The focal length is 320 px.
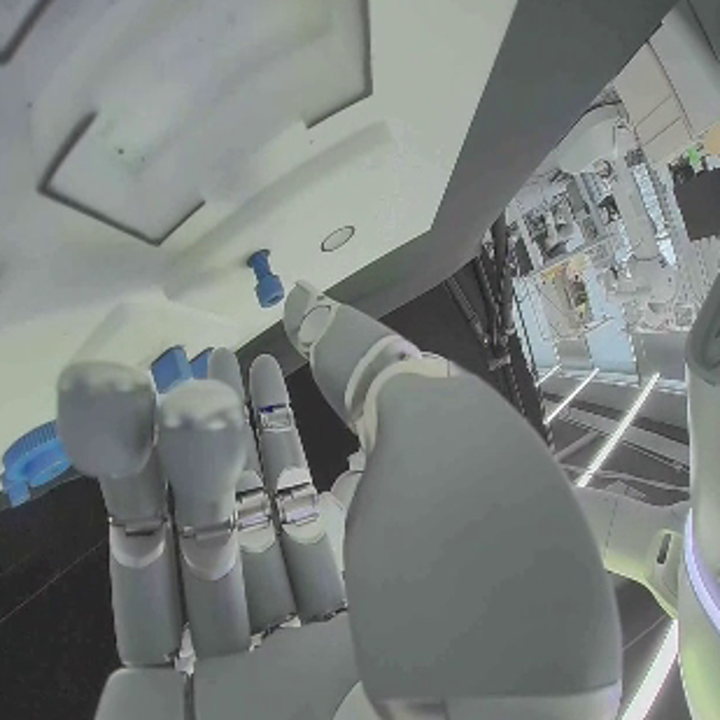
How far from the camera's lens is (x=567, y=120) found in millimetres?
189

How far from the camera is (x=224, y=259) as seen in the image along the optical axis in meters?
0.14

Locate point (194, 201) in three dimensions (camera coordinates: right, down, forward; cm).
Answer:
(-4.2, -3.4, 7.3)

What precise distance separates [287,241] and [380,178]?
54mm

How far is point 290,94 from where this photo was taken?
0.06 m

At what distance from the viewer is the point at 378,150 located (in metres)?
0.13

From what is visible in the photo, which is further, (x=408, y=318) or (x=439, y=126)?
(x=408, y=318)

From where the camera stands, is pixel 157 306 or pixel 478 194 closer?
pixel 157 306

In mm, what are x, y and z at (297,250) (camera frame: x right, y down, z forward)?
(-34, -49, 170)

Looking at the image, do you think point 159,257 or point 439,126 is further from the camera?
point 439,126

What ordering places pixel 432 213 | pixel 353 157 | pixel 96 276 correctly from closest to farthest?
pixel 96 276, pixel 353 157, pixel 432 213

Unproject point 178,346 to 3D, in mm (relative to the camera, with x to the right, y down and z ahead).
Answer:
(-113, -10, 178)

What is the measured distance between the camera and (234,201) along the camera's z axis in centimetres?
10.7

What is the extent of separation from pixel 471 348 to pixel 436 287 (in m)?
0.14

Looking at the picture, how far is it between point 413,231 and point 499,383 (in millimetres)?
518

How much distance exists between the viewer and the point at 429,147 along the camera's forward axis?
0.15m

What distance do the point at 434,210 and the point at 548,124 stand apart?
105mm

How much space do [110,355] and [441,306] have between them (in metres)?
0.67

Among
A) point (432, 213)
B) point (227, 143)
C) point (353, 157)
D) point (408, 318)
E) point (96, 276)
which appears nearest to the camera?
point (227, 143)

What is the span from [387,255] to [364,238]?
0.267 ft

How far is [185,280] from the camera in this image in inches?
5.15

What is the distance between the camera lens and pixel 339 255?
0.21m

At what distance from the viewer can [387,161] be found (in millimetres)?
145
